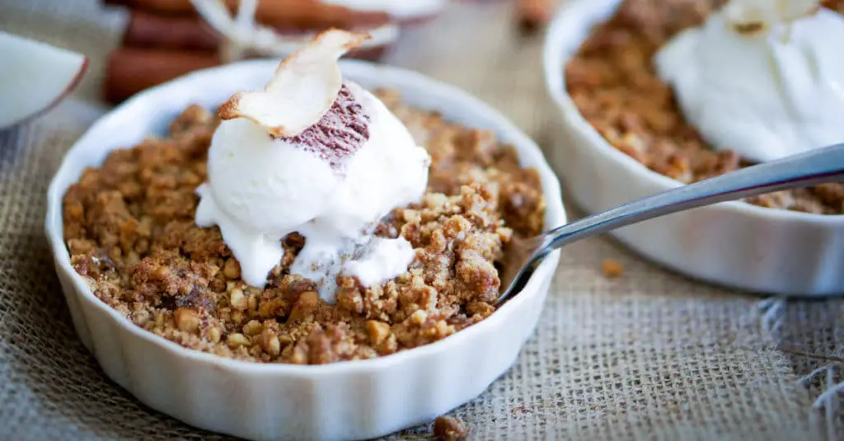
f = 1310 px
which is deeper the spot at pixel [99, 40] or the baked golden crust near [289, 310] spot at pixel [99, 40]
How far away does the scoop of vanilla ice cream near [311, 194] sit from the point where this was shot? I need it in cm. No need to be exact. 29
From where this photo was taken, how far away is the spot at pixel [761, 232]? I need it in cm. No need to be exact. 33
Range to the spot at pixel [743, 214]? I need it in cm. No need to be exact. 32
Distance of the spot at pixel [705, 241] from the lens? I need it in cm. No need to be exact. 33
what is distance between the scoop of vanilla ice cream near [311, 194] and the baked golden crust near [289, 310]
I need it in cm. No need to be exact. 3
